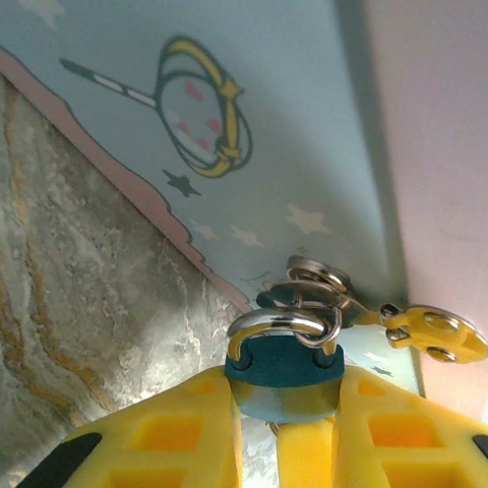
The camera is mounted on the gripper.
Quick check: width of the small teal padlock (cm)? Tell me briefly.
Approximately 2.6 cm.

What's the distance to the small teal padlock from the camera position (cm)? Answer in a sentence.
That's 8.2 cm.

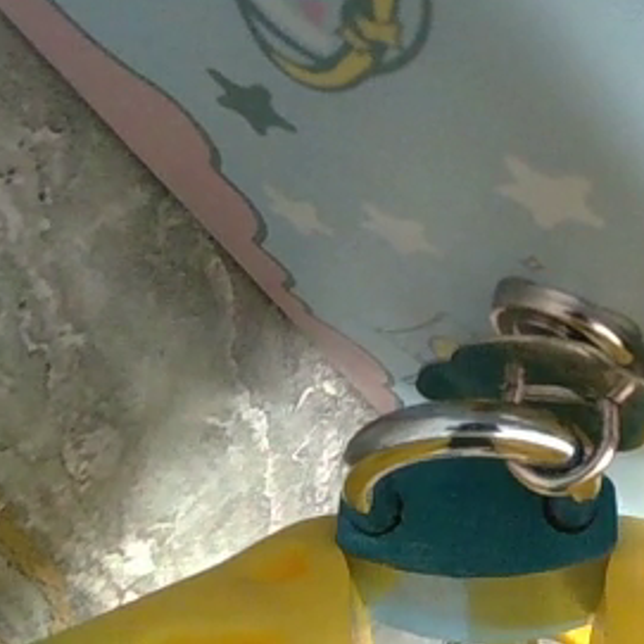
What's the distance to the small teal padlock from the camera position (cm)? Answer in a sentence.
That's 8.4 cm.

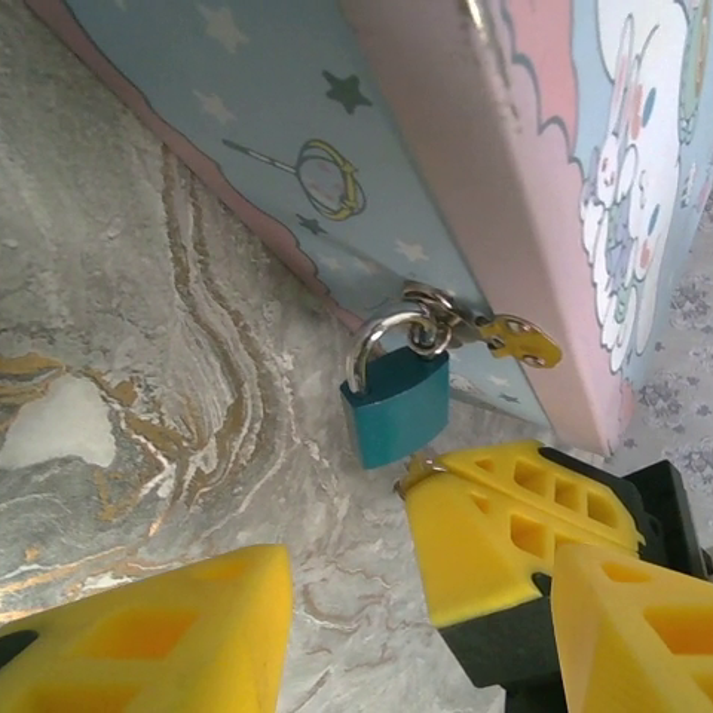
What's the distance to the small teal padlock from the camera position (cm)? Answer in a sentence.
That's 12.4 cm.

